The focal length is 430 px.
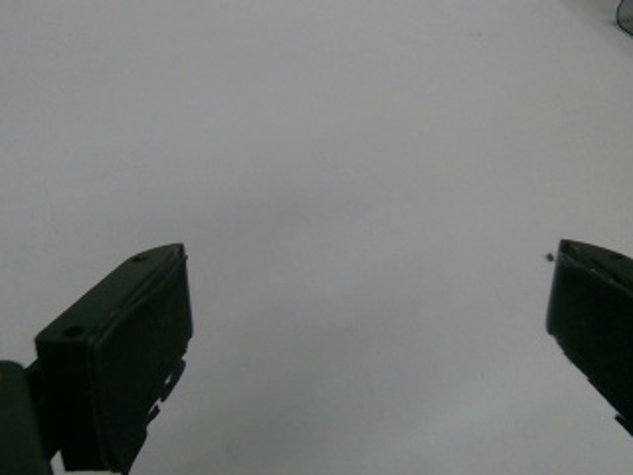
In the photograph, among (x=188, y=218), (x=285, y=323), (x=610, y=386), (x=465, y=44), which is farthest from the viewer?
(x=465, y=44)

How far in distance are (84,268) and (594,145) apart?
0.278 m

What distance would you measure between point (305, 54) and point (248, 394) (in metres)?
0.217

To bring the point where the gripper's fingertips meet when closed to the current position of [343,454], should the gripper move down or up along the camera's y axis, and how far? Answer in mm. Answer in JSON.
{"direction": "down", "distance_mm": 62}

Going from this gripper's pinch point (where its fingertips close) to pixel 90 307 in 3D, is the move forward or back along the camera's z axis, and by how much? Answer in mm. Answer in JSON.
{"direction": "back", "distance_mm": 45}

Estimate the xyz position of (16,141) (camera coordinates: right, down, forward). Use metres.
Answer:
(-0.141, -0.045, 0.200)

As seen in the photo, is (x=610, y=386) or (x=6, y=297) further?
(x=6, y=297)

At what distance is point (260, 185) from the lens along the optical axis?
201 mm

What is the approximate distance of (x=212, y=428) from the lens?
0.135m

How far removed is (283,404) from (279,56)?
214mm

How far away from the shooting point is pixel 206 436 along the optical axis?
0.134m

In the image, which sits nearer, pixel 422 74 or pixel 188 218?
pixel 188 218

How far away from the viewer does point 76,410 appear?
0.201 ft

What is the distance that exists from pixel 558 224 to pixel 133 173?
0.205m

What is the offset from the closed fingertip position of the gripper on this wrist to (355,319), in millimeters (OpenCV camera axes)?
(3, 25, 52)

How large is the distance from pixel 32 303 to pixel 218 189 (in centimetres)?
8.5

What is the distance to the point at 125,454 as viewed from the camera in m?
0.068

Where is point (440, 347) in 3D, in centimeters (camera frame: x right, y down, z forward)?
(4.7, 4.1, 16.1)

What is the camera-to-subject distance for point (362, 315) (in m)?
0.165

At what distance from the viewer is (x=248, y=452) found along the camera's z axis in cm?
13.2

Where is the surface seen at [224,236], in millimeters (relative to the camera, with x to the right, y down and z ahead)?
(-39, 0, 181)

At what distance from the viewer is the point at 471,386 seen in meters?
0.153

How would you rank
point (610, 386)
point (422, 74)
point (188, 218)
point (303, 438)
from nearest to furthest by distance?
point (610, 386)
point (303, 438)
point (188, 218)
point (422, 74)

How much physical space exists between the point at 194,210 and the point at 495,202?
0.145 meters

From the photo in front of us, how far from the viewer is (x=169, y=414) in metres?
0.136

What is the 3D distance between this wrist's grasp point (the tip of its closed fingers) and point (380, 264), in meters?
0.071

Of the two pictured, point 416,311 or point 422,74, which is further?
point 422,74
